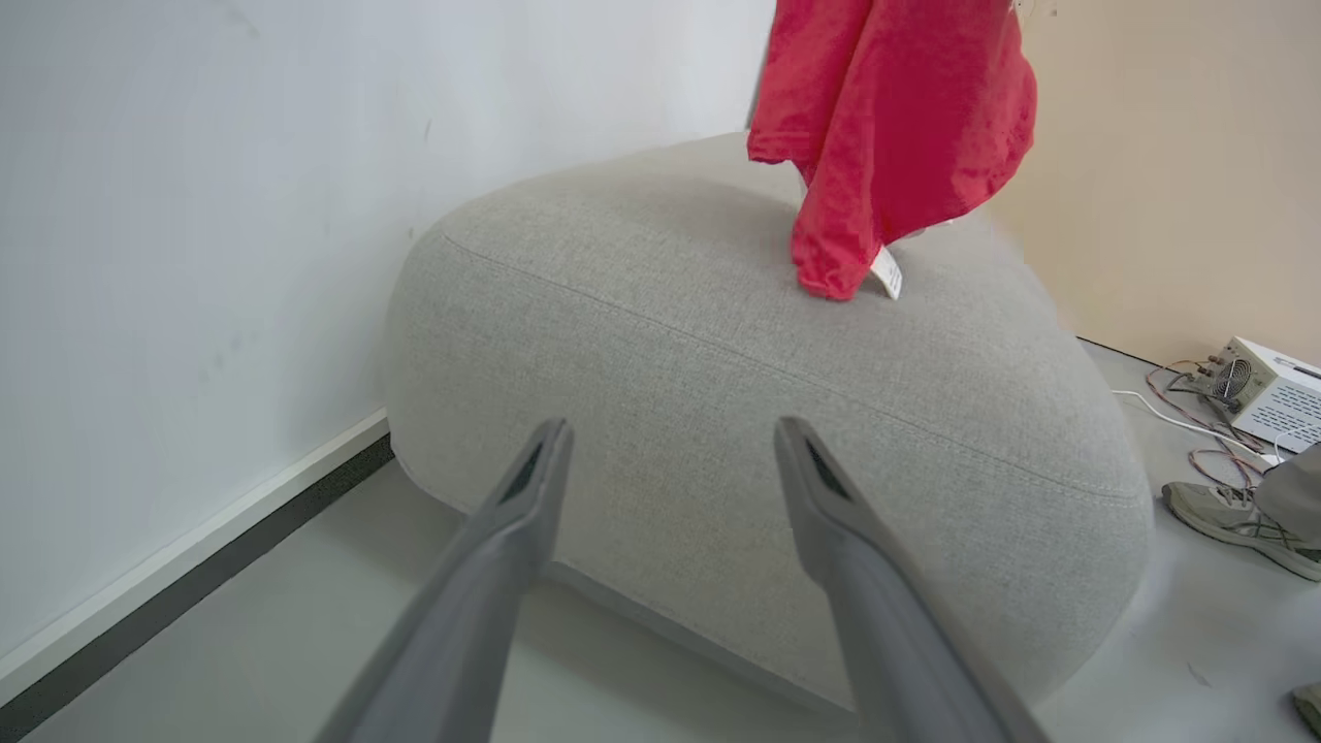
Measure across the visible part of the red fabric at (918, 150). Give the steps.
Actual size ≈ 17.4 cm
Edge pixels: (748, 150), (1027, 150)
Apparent size = 1027 - 748 = 279 px
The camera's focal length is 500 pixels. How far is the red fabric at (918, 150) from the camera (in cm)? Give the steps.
Distance from the camera = focal length · actual size / apparent size = 500 · 17.4 / 279 = 31.2 cm
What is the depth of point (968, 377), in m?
0.306
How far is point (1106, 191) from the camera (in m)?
1.189
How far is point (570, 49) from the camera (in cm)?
60.8
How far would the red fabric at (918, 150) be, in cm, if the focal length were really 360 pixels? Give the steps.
Distance from the camera = focal length · actual size / apparent size = 360 · 17.4 / 279 = 22.5 cm
